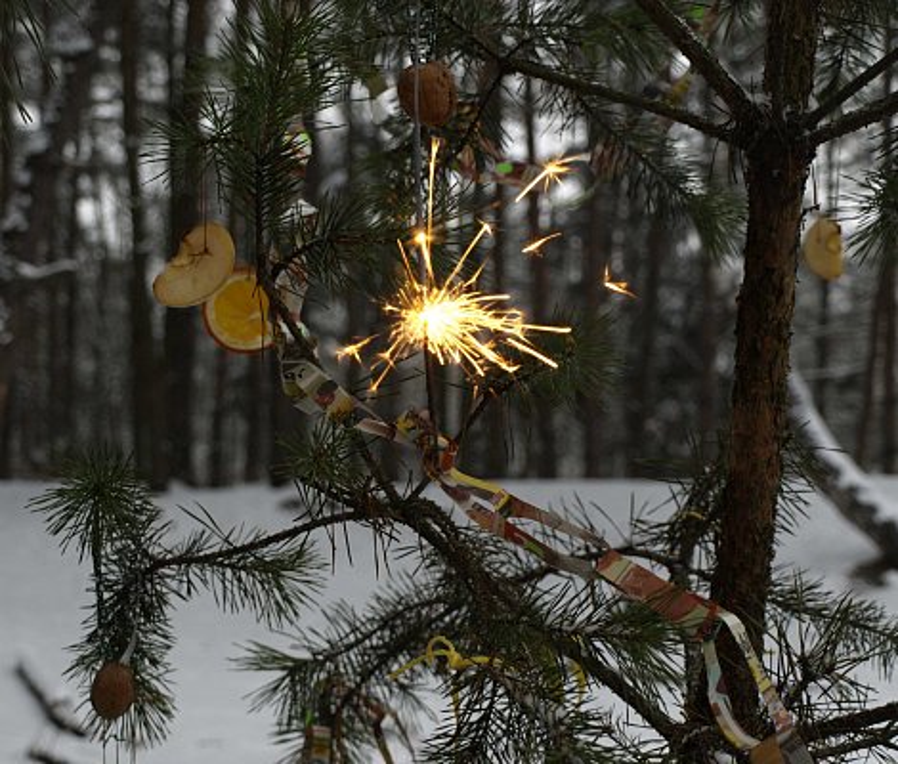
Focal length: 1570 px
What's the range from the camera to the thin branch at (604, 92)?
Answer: Roughly 111.5 cm.
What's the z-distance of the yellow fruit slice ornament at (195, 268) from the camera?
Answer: It's 103.7 cm away.
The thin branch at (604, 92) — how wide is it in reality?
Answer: Something like 0.8 cm.
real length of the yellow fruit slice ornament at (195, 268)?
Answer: 6.3 cm.
